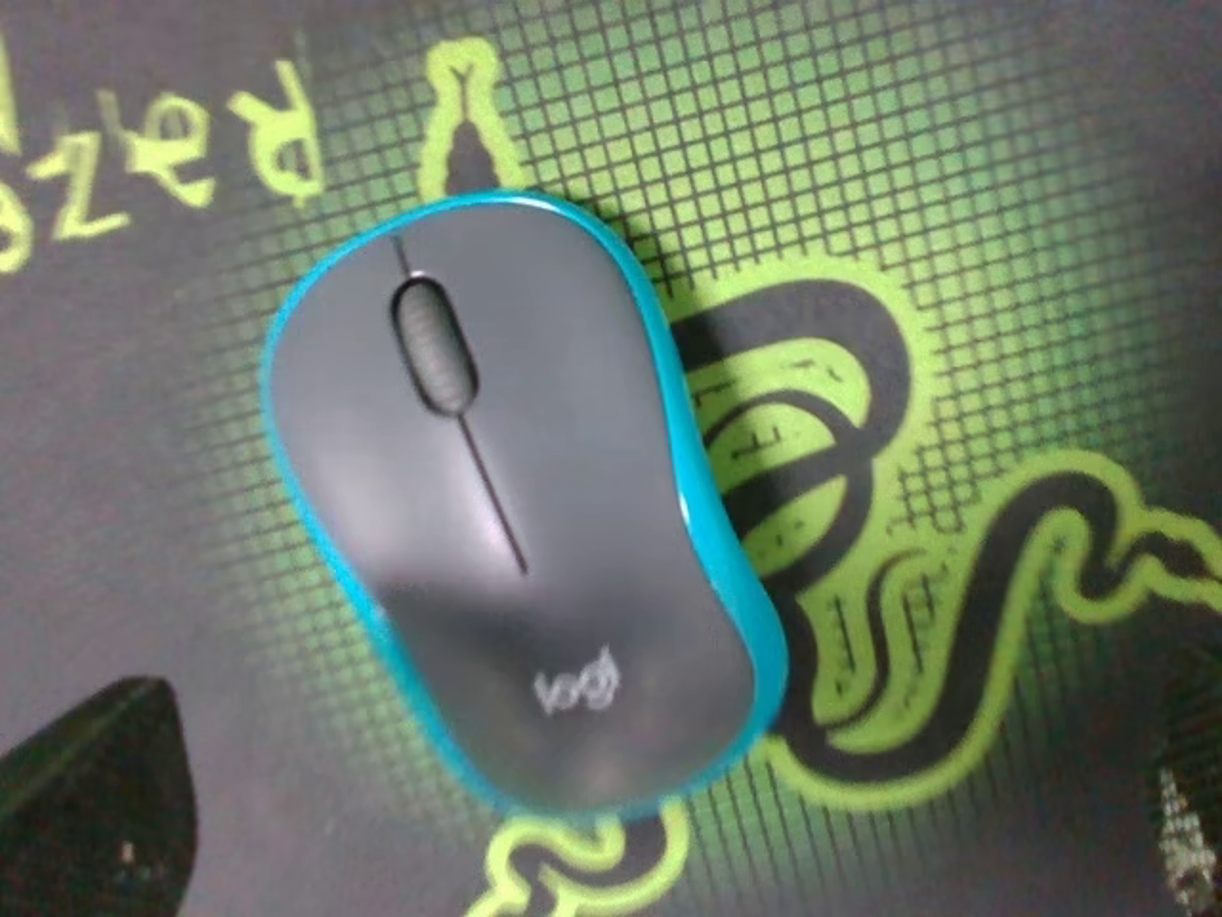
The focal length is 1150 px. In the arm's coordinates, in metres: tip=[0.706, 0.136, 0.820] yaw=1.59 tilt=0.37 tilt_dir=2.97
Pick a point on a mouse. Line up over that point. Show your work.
Mouse: at (518, 518)
Going straight down, the gripper lands at: (633, 697)
Gap right in the image ~ -0.014 m
Gap up in the image ~ 0.023 m
Image right, in the arm's axes = (cos(yaw), sin(yaw)) = (cos(1.59), sin(1.59)) = (-0.019, 1.000)
Image up, in the arm's axes = (-sin(yaw), cos(yaw)) = (-1.000, -0.019)
Move = gap right * image right + gap up * image up = -0.014 * (-0.019, 1.000) + 0.023 * (-1.000, -0.019) = (-0.023, -0.014) m
Goal = tip + move = (0.706, 0.136) + (-0.023, -0.014) = (0.683, 0.122) m
Distance to move = sqrt((-0.023)**2 + (-0.014)**2) = 0.027 m
Lined up before the move (within 0.02 m)? 0.027 >= 0.02, so no
